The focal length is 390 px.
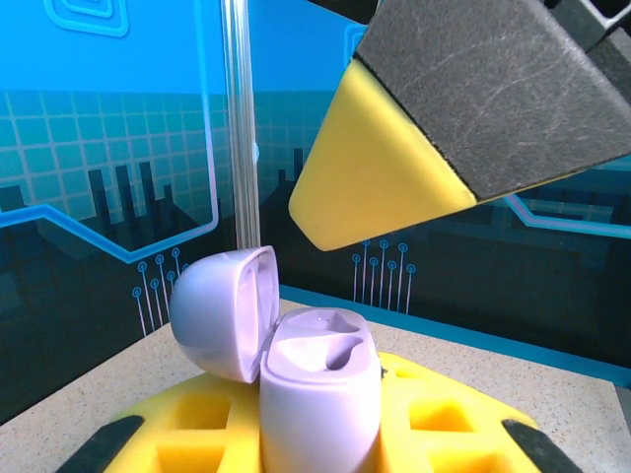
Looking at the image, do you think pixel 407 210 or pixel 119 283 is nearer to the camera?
pixel 407 210

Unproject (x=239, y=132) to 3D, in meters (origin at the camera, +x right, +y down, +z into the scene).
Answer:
(-0.154, -0.209, 0.776)

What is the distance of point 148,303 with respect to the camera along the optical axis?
0.665 m

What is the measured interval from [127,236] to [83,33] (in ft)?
0.955

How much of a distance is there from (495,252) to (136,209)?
1.949 ft

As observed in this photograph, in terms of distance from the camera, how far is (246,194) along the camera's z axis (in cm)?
81.9

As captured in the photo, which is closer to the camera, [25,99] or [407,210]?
[407,210]

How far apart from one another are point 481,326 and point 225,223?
538 millimetres

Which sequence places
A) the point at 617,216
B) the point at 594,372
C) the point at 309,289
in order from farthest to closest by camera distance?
the point at 309,289, the point at 594,372, the point at 617,216

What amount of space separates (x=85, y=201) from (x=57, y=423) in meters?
0.294

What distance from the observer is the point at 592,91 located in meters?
0.065

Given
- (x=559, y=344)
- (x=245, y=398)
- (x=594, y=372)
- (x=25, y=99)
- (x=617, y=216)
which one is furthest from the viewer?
(x=559, y=344)

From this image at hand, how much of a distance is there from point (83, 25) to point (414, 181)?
2.000 feet

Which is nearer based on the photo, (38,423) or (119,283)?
(38,423)

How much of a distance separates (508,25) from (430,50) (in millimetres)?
14

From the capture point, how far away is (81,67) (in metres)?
0.513

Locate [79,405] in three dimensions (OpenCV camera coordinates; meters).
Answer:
(-0.319, 0.229, 0.513)

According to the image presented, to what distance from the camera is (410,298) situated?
73.4 centimetres

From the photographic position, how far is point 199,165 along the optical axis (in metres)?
0.726

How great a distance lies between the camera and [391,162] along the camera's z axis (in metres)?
0.069

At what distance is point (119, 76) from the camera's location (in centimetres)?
56.2

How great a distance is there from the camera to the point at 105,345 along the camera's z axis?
23.66 inches

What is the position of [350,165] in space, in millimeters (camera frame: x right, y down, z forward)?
(7, -14, 75)
